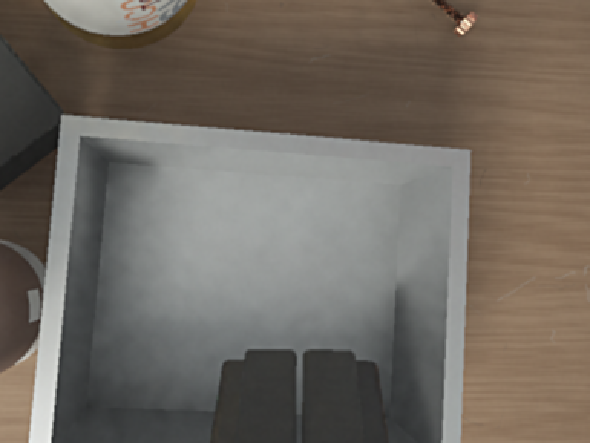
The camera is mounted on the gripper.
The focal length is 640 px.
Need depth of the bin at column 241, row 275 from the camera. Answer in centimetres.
22.0 cm

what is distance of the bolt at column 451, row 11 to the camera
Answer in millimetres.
231 mm

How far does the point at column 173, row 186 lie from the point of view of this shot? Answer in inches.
8.6 in

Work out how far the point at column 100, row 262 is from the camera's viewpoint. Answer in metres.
0.214 m

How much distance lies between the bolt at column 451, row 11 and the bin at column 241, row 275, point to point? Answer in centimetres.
12.1 cm

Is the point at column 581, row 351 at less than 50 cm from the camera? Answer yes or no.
yes

